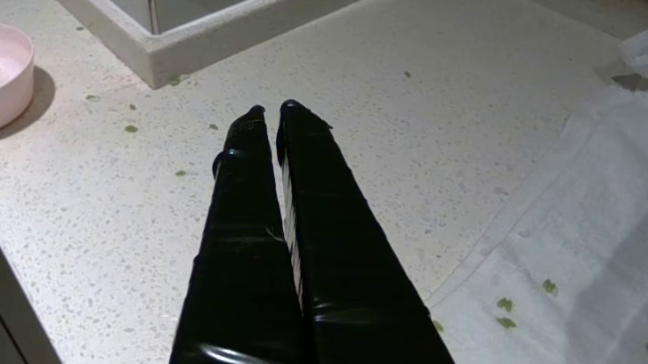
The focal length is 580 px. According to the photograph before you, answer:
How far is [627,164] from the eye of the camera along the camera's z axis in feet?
1.547

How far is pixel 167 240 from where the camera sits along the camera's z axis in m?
0.389

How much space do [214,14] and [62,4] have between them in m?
0.199

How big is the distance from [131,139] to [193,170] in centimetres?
6.6

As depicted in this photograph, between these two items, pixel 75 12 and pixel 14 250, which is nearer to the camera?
pixel 14 250

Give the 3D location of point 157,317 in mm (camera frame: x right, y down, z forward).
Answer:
(-105, 84, 350)

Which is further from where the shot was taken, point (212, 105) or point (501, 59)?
point (501, 59)

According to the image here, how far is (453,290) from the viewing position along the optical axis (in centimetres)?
38.4

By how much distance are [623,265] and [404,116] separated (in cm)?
19.1

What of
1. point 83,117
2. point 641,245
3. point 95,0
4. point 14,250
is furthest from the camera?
point 95,0

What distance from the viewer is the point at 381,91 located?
1.723 feet

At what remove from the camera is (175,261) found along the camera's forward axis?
1.241ft

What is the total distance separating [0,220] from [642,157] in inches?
18.99

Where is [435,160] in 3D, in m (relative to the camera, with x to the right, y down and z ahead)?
(0.084, -0.017, 0.467)

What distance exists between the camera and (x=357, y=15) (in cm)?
61.6

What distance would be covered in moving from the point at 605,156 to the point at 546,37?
17.8cm

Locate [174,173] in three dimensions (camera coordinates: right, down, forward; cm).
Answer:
(-11.7, -0.6, 43.3)

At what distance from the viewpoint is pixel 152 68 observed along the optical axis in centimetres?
49.0

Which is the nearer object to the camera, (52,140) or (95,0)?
(52,140)

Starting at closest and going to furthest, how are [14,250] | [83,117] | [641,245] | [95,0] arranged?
[14,250] < [641,245] < [83,117] < [95,0]

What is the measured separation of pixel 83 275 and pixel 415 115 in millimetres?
298

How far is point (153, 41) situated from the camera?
48.6cm

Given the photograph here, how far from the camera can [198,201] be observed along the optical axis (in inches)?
16.38
